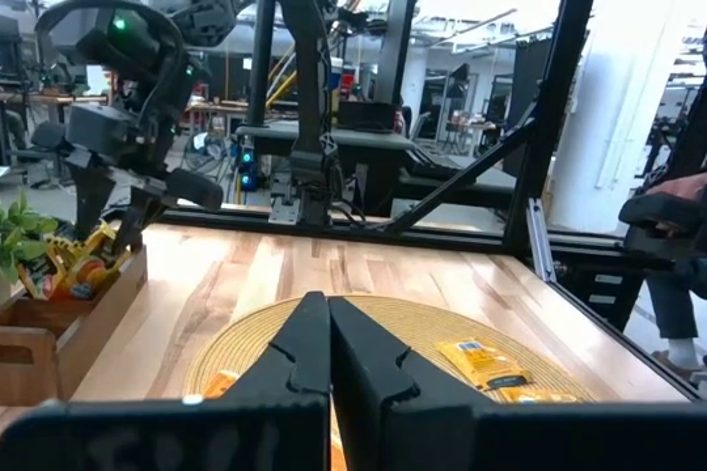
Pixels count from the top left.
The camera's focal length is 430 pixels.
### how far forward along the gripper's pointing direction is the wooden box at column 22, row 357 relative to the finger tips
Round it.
The wooden box is 18 centimetres ahead.

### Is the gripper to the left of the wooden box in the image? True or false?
False

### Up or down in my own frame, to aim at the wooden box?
Down in the wrist-cam view.

